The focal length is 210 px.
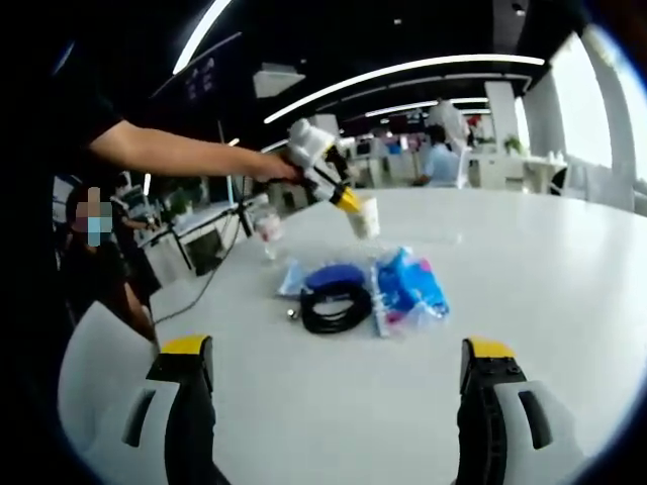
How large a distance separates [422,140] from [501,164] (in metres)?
1.336

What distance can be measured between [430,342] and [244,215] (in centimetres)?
92.1

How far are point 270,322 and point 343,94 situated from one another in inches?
233.54

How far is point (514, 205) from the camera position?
550 millimetres

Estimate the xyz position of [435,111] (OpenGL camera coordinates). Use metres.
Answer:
(1.209, 1.600, -1.970)

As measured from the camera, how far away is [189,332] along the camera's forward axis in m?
0.328

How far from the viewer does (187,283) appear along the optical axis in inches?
21.53

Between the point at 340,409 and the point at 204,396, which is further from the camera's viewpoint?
the point at 340,409

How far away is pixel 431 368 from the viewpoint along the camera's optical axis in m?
0.195

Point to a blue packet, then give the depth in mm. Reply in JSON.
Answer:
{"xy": [409, 286], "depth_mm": 284}

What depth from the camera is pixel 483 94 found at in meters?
3.304

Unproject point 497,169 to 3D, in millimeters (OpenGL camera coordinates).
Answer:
(2197, 1027, -2103)

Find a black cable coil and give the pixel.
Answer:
[334, 305]

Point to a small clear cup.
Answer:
[268,227]

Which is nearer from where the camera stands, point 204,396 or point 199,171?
point 204,396

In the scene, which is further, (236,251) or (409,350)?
(236,251)

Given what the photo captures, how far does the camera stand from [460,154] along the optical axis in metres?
1.844

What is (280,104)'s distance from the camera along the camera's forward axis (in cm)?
432.2

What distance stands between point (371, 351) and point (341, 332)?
5.6 cm

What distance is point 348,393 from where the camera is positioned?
0.631 ft
